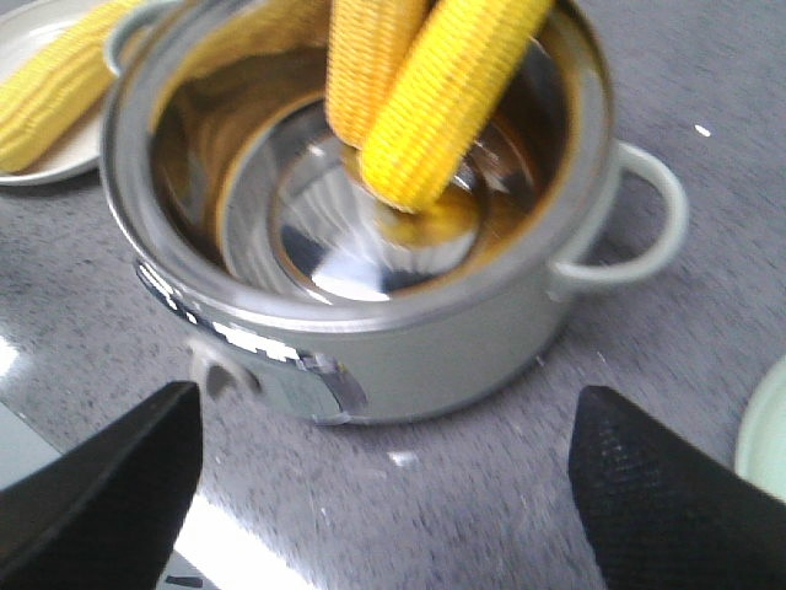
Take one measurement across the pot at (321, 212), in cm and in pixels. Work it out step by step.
True size ≈ 24.0 cm
Edge pixels: (113, 212), (687, 212)
Size in pixels = 687 - 113 = 574 px
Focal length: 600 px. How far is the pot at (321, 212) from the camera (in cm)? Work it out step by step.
Depth = focal length * true size / size in pixels = 600 * 24.0 / 574 = 25.1 cm
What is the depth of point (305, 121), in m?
0.369
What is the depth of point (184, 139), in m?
0.317
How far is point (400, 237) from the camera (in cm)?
34.5
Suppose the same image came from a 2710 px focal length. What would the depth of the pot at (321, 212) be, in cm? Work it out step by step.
Depth = focal length * true size / size in pixels = 2710 * 24.0 / 574 = 113.3 cm
